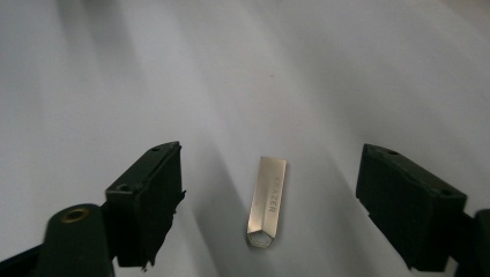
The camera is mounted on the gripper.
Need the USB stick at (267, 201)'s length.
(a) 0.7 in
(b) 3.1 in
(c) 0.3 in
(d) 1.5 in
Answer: d
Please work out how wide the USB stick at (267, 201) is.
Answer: 0.5 in
